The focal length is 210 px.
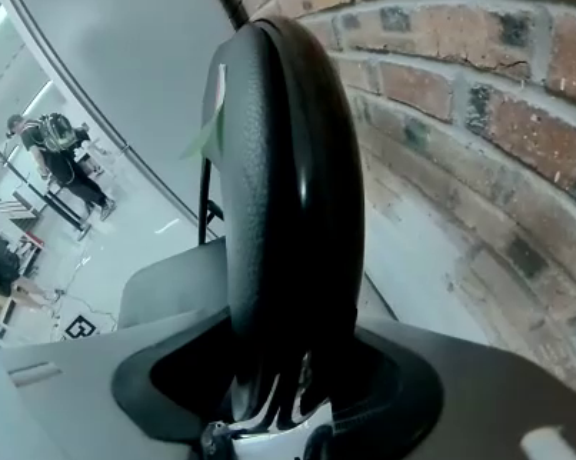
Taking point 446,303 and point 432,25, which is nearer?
point 432,25

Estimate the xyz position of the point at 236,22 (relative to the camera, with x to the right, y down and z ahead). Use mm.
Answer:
(-168, -693, 515)

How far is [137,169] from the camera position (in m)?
0.637

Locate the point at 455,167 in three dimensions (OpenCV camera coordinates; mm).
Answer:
(179, -61, 193)

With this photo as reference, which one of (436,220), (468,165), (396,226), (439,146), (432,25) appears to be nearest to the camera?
(432,25)

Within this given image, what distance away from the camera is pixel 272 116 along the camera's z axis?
0.061 metres

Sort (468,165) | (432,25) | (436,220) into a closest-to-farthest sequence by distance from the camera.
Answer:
(432,25)
(468,165)
(436,220)

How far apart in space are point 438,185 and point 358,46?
201 millimetres

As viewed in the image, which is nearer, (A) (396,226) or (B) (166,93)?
(A) (396,226)

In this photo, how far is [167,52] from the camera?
0.436 m

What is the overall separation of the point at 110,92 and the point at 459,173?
831 millimetres

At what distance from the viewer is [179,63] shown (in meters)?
0.470

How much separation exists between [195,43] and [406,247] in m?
0.765

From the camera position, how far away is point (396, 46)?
157 mm

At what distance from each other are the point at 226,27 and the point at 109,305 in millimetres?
1751

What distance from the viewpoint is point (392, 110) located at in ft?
0.767

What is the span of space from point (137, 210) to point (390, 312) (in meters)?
2.189

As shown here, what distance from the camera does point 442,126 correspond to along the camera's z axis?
176 mm

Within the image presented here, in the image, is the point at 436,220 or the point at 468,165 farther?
the point at 436,220

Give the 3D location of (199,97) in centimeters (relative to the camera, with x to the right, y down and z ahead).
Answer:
(-27.7, -40.7, 56.2)

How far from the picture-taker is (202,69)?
19.92 inches

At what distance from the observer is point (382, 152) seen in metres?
0.321

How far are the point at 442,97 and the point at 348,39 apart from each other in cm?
15.2
